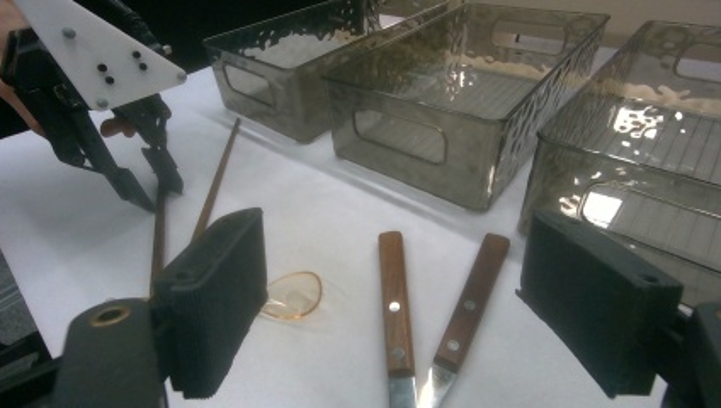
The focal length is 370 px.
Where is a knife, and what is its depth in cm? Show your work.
Location: (454, 345)
Opposite edges: (450, 317), (477, 328)
Size in pixels = √((477 - 450)² + (328 - 317)²) = 29 px
Actual size ≈ 1.5 cm
Depth = focal length · actual size / size in pixels = 370 · 1.5 / 29 = 19.1 cm
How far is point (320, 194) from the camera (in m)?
0.30
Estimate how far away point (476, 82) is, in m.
0.44
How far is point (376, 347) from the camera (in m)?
0.20
